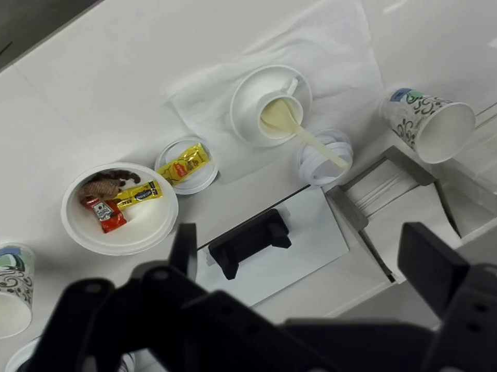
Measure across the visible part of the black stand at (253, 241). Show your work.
Physical size: about 13.1 cm
Opposite edges: (216, 263), (285, 223)
Apparent size = sqrt((285 - 216)^2 + (263 - 223)^2) = 80 px
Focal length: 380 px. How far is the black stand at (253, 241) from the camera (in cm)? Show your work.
Distance from the camera = focal length * physical size / apparent size = 380 * 13.1 / 80 = 62.2 cm
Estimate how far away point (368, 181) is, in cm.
60.8
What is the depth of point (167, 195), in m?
0.520
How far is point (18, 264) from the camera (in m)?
0.521
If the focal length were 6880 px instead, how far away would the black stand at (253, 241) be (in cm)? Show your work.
Distance from the camera = focal length * physical size / apparent size = 6880 * 13.1 / 80 = 1126.6 cm
